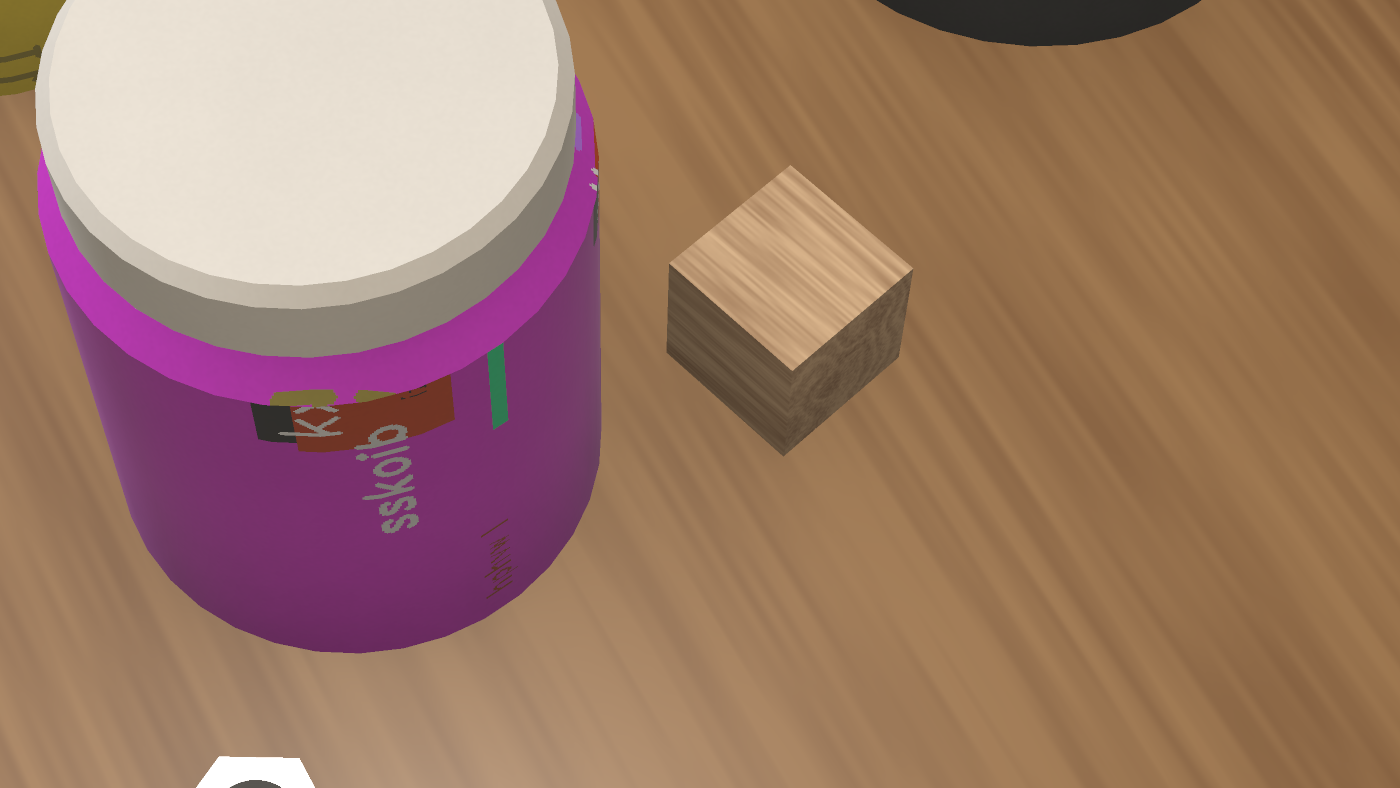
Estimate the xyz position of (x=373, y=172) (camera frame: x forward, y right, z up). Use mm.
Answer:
(343, -39, 26)

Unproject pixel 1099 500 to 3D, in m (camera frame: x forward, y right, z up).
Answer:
(0.433, 0.060, -0.016)

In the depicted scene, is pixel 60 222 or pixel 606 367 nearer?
pixel 60 222

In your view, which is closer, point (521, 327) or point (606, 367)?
point (521, 327)

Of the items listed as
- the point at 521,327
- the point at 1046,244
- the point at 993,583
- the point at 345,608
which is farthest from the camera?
the point at 1046,244

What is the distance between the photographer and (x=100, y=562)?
16.66 inches

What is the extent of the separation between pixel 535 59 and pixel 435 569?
3.10 inches

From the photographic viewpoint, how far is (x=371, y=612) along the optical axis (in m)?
0.399

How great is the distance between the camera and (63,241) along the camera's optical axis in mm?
358

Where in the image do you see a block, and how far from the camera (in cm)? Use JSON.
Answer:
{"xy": [786, 309], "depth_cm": 41.8}

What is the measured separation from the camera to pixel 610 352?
0.444m

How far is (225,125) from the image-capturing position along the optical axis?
34.6 centimetres

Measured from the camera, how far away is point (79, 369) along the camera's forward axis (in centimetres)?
44.0

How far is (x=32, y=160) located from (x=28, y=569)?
7.3 cm

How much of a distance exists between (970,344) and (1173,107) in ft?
0.190

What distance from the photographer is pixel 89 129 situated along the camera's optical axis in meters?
0.345

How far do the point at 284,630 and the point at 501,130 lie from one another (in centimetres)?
9.5

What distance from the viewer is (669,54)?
473 mm
